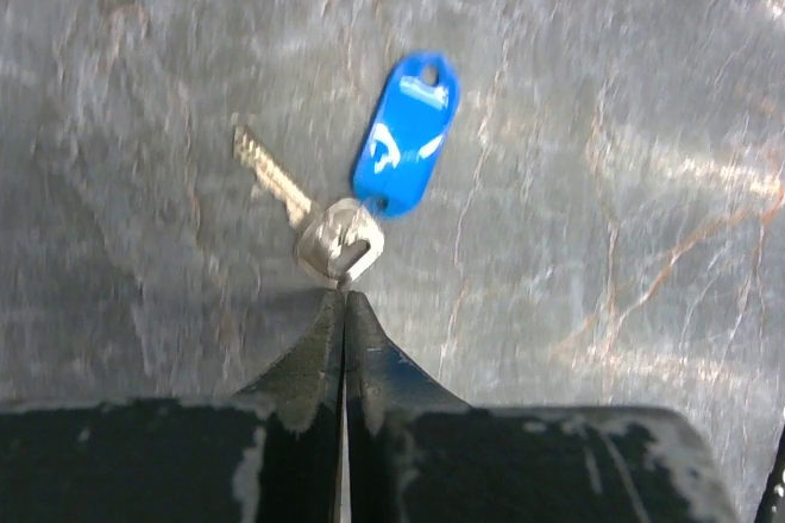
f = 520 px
real length of the blue-headed key = 50mm
the blue-headed key width estimate = 22mm
the blue-headed key camera range = 149mm
